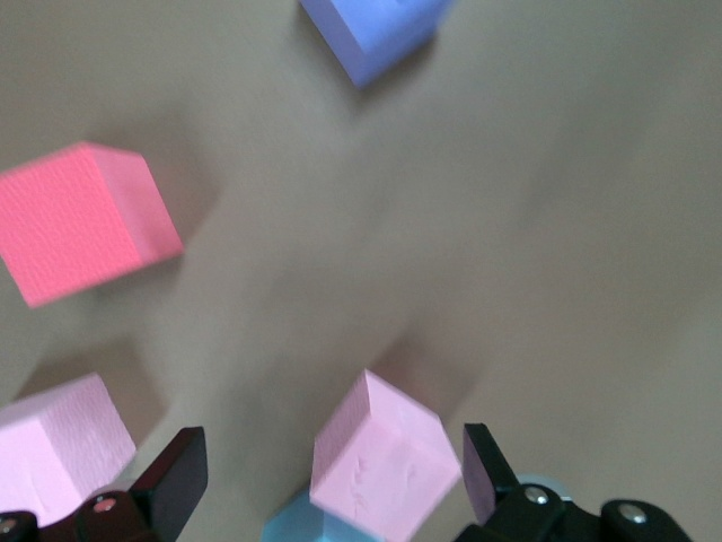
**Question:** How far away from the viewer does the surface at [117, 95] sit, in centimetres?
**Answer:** Around 25.2 cm.

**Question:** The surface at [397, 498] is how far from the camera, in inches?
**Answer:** Around 9.6 in.

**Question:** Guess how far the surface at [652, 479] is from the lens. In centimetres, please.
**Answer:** Around 31.5 cm.

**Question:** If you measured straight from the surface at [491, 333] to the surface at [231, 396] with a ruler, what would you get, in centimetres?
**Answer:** Around 17.6 cm.

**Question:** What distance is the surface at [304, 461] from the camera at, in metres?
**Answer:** Around 0.298 m.

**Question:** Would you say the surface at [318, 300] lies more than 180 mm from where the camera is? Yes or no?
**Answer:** Yes.

